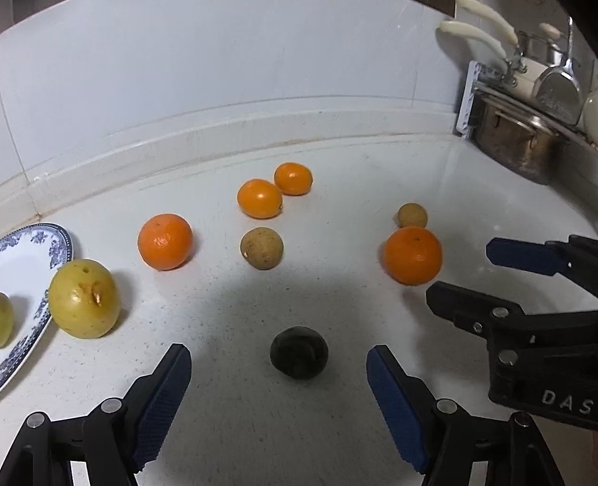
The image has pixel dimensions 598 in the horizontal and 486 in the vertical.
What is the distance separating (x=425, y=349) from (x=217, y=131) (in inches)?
12.02

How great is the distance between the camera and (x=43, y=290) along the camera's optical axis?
0.516 ft

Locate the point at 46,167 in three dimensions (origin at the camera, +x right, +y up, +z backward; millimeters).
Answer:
(-290, 100, -234)

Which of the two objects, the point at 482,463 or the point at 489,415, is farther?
the point at 489,415

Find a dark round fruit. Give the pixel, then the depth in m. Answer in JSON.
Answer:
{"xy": [299, 352], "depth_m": 0.126}

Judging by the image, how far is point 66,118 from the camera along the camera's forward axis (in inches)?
8.68

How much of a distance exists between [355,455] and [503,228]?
0.28 m

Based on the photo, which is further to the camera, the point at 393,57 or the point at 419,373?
the point at 393,57

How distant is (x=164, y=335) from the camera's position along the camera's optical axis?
0.15 meters

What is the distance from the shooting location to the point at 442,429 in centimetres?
6.0

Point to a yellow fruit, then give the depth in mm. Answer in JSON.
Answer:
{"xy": [84, 298], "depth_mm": 121}

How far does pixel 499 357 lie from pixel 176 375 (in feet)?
0.38

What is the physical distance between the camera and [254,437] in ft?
0.36

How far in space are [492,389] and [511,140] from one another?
0.48m

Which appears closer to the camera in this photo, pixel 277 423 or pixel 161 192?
pixel 277 423

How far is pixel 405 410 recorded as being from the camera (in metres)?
0.07

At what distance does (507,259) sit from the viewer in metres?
0.15

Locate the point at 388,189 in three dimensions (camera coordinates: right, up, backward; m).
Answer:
(0.095, 0.058, -0.293)

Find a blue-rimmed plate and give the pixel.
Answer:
(26, 255)

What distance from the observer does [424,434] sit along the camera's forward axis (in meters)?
0.06
